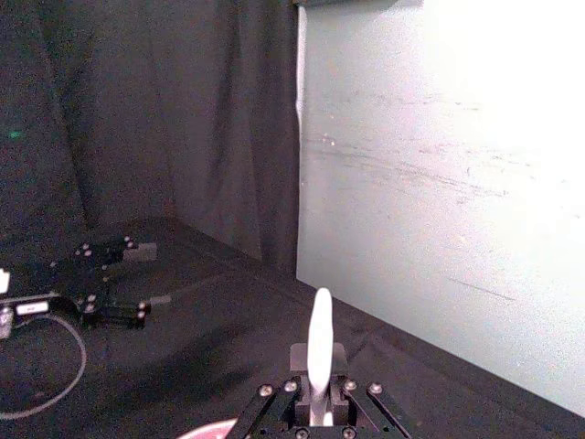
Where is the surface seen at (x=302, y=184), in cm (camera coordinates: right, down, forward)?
(2.7, -9.6, 95.8)

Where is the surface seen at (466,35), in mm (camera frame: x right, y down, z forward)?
(303, -321, 618)

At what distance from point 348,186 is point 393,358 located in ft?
1.637

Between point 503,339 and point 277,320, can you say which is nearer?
point 277,320

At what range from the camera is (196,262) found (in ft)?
2.126

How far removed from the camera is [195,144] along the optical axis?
84.5 centimetres

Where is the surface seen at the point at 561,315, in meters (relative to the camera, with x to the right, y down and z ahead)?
(0.467, 0.165, 0.618)

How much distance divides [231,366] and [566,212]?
57.2 centimetres

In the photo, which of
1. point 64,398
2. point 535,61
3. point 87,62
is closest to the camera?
point 64,398

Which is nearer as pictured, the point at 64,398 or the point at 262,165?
the point at 64,398

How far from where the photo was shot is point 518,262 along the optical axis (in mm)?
644

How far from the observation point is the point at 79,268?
0.348 metres

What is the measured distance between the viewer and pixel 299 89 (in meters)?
0.873

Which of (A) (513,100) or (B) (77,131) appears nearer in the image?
(A) (513,100)

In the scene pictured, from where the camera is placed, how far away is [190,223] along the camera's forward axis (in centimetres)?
90.9

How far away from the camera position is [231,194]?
91.9 centimetres

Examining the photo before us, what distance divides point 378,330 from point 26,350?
0.429 metres

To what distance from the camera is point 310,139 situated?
35.66 inches

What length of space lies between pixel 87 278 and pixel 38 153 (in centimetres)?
46.8

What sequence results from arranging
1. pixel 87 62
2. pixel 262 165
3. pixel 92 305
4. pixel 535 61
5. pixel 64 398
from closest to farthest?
1. pixel 92 305
2. pixel 64 398
3. pixel 535 61
4. pixel 87 62
5. pixel 262 165

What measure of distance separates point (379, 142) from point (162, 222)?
1.733 feet

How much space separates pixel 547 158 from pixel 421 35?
0.313 meters

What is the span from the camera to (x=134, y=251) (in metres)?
0.397
